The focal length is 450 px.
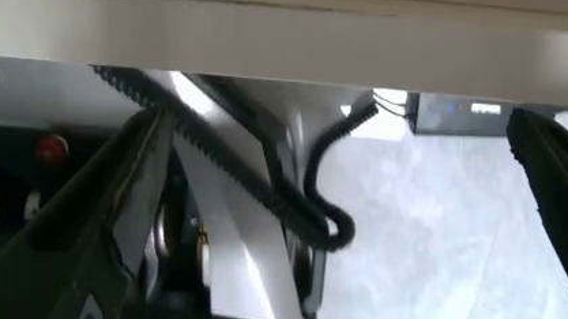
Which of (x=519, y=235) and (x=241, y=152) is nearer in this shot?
(x=241, y=152)

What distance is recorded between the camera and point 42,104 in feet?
1.462

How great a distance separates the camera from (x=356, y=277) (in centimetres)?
88.6

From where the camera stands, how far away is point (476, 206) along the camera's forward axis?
773 mm

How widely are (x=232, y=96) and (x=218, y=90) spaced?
0.048ft

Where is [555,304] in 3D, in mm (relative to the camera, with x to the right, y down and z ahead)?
(545, 292, 874)

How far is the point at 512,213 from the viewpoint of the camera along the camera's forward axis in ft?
2.535

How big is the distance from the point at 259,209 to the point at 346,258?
0.440 meters

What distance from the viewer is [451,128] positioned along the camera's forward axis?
69.3cm

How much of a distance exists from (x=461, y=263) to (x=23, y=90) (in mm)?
759

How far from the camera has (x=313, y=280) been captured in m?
0.551

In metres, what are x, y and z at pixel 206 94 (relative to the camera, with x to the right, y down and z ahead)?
(-0.072, -0.061, 0.418)

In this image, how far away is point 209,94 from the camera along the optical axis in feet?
1.374

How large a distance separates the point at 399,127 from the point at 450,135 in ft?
0.269

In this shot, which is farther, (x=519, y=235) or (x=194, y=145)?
(x=519, y=235)

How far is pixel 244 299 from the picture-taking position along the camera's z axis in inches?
20.86

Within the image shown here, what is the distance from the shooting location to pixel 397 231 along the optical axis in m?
0.816

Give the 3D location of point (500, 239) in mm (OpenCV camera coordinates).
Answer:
(400, 147, 804)

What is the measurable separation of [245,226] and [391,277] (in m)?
0.493

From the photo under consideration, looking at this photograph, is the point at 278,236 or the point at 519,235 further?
the point at 519,235

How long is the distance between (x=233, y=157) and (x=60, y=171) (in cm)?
18.3
